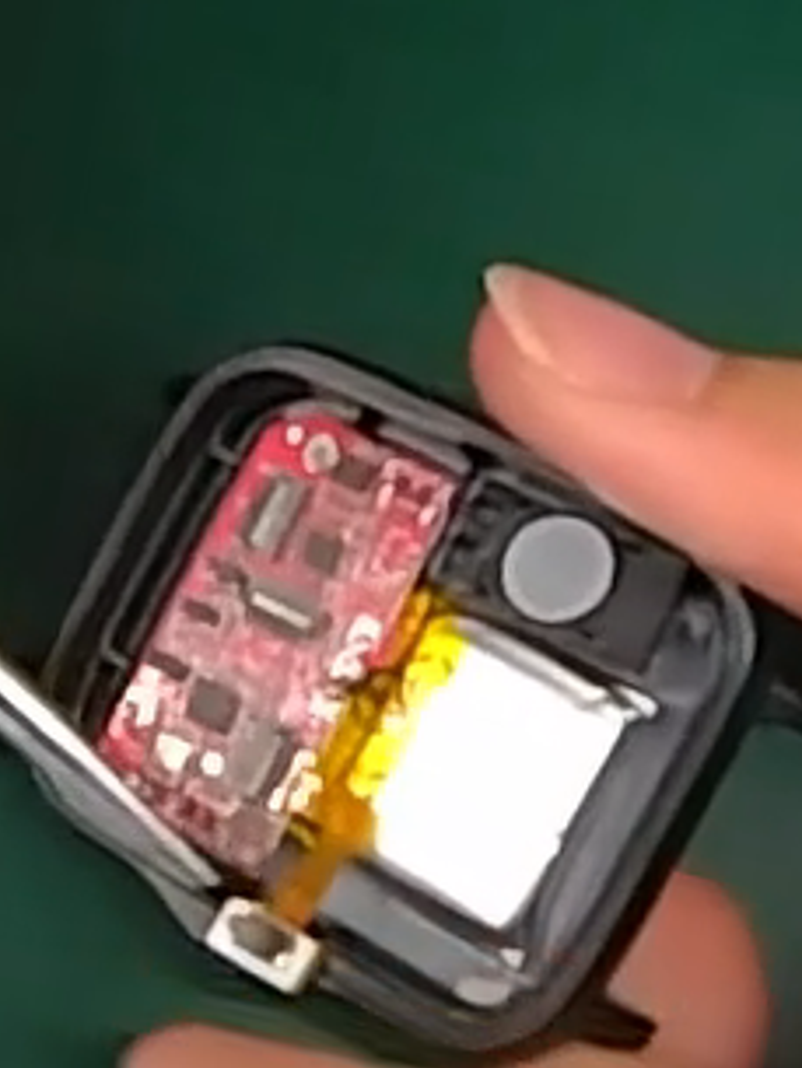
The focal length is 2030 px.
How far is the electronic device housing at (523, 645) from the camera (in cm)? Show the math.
Edges: (86, 568), (687, 843)
Physical size ≈ 4.5 cm
Size in pixels = √((687 - 86)² + (843 - 568)²) = 661 px
Distance = focal length × physical size / size in pixels = 2030 × 4.5 / 661 = 13.8 cm
